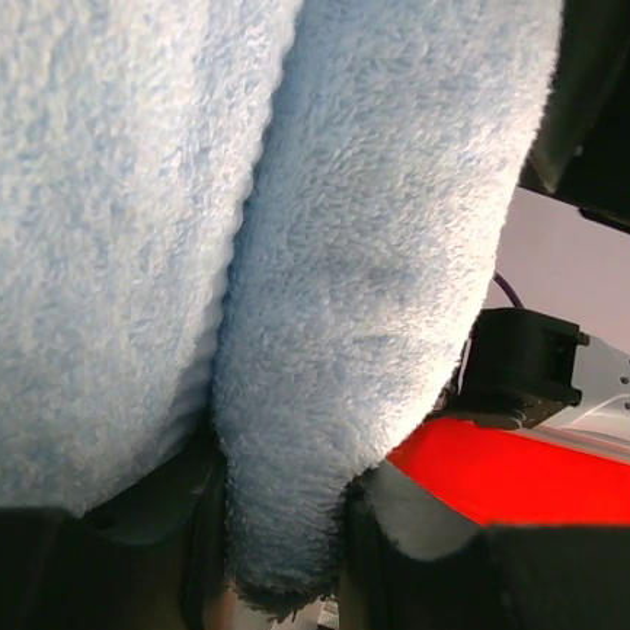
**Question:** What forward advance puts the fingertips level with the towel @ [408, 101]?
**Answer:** 0.7 centimeters

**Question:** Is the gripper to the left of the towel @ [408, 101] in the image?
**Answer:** Yes

